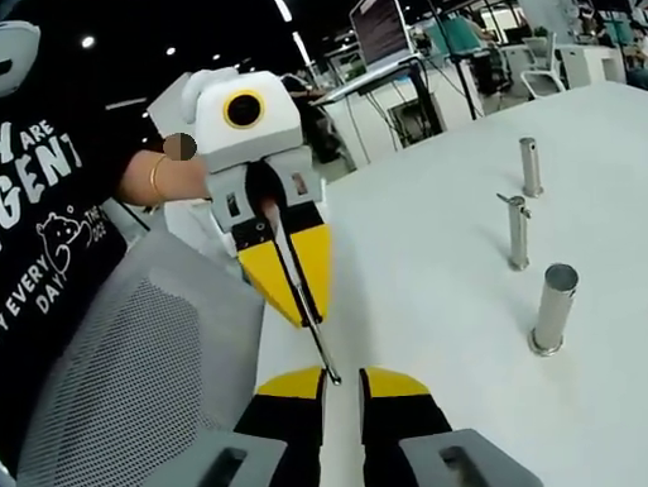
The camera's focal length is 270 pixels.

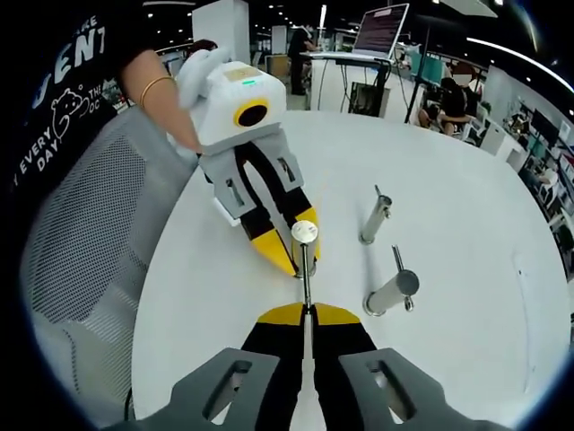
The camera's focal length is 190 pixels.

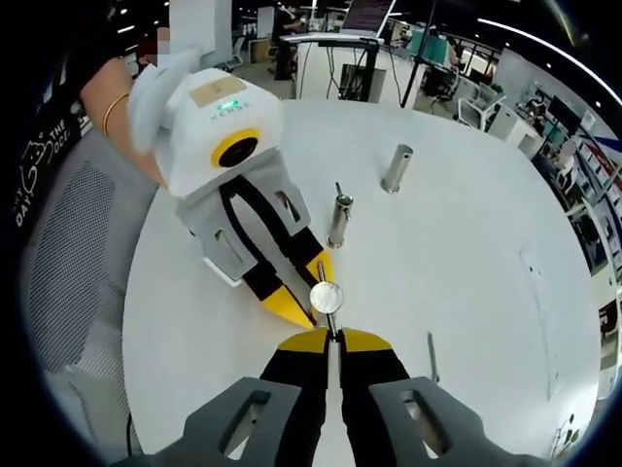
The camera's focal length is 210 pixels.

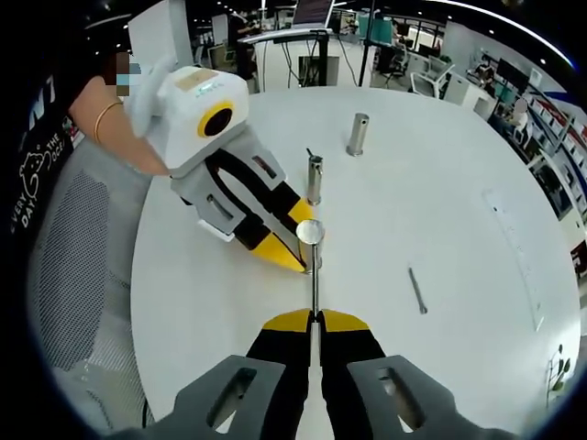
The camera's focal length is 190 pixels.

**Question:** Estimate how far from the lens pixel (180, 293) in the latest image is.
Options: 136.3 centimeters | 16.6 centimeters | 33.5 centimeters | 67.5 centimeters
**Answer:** 16.6 centimeters

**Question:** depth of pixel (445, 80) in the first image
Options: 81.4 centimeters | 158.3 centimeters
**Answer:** 158.3 centimeters

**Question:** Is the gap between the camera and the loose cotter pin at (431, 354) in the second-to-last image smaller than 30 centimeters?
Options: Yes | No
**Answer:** Yes

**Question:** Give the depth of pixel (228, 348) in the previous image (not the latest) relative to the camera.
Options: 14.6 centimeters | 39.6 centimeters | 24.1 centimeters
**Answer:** 14.6 centimeters

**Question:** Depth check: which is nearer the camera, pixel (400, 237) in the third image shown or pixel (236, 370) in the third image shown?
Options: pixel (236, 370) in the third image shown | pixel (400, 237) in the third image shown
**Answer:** pixel (236, 370) in the third image shown

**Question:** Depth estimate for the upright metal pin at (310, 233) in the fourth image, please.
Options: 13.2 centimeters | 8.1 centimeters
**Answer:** 13.2 centimeters

